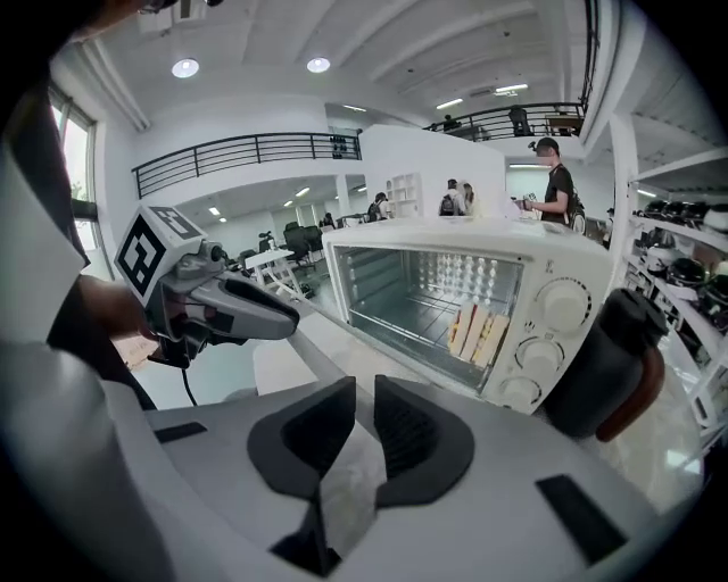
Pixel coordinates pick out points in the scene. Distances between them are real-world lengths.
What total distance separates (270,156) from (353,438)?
504.1 cm

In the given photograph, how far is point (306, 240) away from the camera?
3619mm

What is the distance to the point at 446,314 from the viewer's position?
17.11 inches

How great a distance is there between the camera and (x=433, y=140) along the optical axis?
2.72 metres

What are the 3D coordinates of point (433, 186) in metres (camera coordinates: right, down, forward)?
(1.459, -2.244, 3.168)

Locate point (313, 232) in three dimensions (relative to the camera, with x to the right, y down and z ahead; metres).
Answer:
(-1.228, -1.428, 3.859)

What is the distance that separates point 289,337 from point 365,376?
0.725 ft

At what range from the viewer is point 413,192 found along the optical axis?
350.5cm

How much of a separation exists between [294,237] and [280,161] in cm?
201.2

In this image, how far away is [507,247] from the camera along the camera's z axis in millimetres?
126

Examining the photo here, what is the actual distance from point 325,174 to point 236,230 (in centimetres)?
293.7

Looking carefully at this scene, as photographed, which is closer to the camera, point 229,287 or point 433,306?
point 229,287

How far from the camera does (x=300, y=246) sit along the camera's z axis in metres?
3.49

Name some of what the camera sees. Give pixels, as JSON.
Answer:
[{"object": "knobs", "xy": [559, 305]}]

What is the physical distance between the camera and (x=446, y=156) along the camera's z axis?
271.2 cm

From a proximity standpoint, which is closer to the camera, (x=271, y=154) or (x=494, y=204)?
(x=494, y=204)

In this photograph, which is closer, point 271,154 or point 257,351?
point 257,351

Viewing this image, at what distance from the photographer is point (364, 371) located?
13.40 inches
